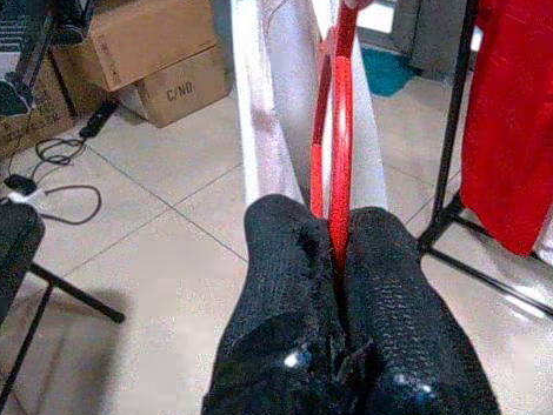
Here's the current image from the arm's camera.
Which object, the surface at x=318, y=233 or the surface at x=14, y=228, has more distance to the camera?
the surface at x=14, y=228
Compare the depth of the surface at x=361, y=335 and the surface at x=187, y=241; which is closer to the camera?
the surface at x=361, y=335
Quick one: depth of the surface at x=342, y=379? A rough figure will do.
6 centimeters
